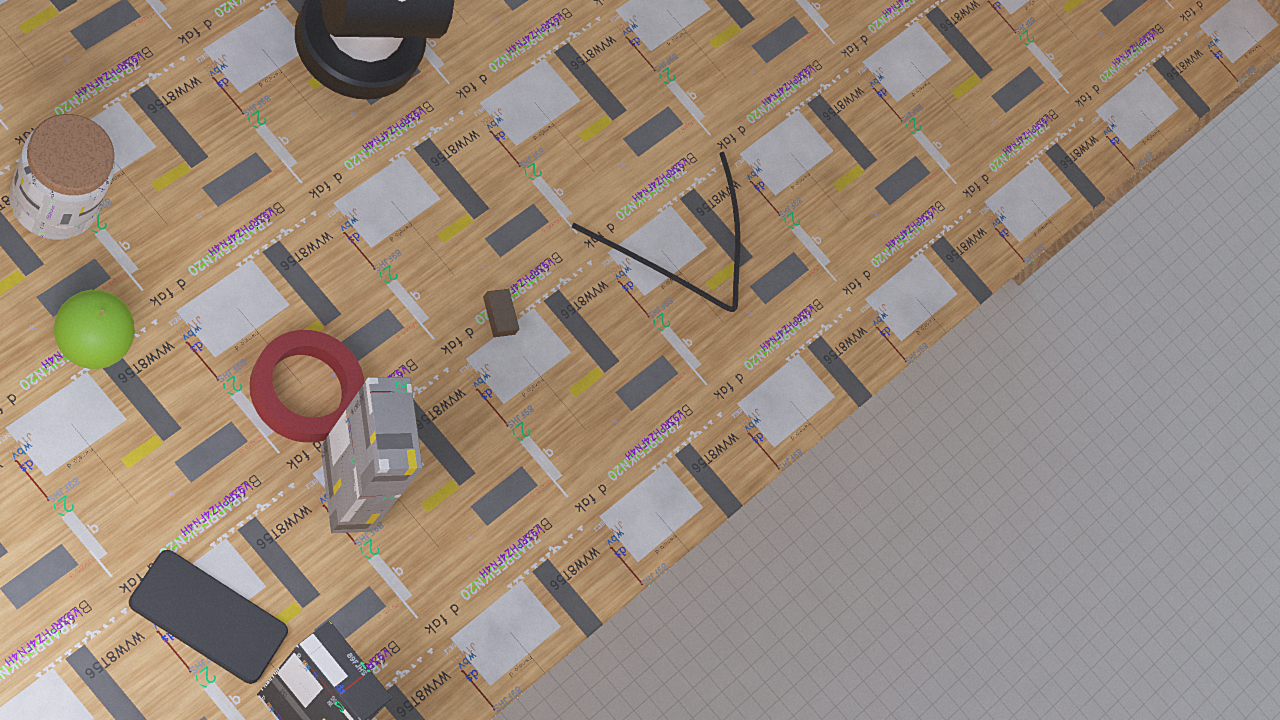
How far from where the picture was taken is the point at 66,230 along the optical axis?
2.64m

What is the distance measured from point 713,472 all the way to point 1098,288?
1.37 meters

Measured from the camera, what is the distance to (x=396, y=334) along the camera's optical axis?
108.48 inches

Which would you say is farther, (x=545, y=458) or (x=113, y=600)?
(x=545, y=458)

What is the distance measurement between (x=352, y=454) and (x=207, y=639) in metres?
0.22

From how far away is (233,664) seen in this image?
2.56m

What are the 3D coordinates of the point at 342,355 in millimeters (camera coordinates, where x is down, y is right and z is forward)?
(-4, -296, 2699)

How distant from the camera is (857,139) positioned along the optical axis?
3.05 metres

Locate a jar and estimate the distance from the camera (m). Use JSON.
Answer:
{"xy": [62, 176], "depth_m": 2.570}

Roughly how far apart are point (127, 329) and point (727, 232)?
69.0cm

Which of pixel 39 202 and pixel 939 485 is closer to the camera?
pixel 39 202

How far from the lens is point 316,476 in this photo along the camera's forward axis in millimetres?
2667

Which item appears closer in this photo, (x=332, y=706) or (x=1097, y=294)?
(x=332, y=706)

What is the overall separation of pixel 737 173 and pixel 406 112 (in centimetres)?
37.6

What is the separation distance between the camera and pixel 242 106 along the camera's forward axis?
2.79 metres

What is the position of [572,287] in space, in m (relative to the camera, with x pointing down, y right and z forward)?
(-0.076, -0.071, 2.847)

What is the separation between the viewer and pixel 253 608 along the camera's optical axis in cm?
258.4

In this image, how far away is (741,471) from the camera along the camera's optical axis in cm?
283.4
